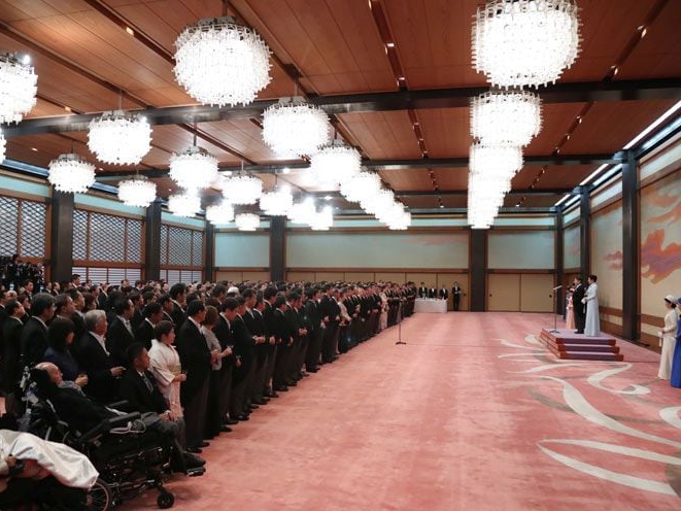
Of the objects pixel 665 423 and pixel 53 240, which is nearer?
pixel 665 423

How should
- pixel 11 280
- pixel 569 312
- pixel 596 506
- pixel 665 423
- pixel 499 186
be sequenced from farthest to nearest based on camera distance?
pixel 569 312
pixel 11 280
pixel 499 186
pixel 665 423
pixel 596 506

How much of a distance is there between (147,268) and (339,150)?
15.2 m

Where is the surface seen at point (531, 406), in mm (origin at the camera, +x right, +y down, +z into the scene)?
(2329, 1848, 6766)

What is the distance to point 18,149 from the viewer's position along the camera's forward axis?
40.7 ft

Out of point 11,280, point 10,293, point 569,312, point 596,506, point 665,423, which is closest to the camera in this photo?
point 596,506

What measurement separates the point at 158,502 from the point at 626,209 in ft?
42.4

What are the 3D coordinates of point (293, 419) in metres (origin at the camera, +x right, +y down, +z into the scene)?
(-0.52, 1.81, 5.98)

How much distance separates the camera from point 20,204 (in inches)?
584

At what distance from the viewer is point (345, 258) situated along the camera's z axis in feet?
86.2

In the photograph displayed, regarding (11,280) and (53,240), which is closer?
(11,280)

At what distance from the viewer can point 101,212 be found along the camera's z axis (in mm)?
18227

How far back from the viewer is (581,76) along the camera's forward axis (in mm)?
7627

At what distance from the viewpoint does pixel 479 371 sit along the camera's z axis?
913 cm

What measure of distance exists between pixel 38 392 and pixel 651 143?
12.5m

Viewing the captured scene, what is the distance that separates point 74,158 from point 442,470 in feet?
22.0

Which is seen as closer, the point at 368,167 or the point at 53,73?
the point at 53,73

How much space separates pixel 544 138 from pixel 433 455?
839 centimetres

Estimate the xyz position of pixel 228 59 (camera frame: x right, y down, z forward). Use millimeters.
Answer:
(-830, -1448, 3985)

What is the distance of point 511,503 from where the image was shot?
390 centimetres

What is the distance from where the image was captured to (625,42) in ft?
21.6

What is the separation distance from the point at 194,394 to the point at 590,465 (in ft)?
11.5

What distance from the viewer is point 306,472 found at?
14.4 feet
